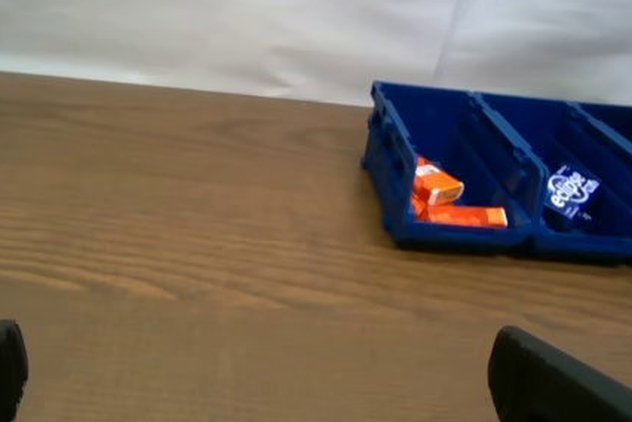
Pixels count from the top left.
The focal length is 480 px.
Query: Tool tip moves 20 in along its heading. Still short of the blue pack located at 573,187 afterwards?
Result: no
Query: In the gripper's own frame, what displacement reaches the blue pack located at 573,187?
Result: right by 9.7 in, down by 4.2 in, forward by 11.4 in
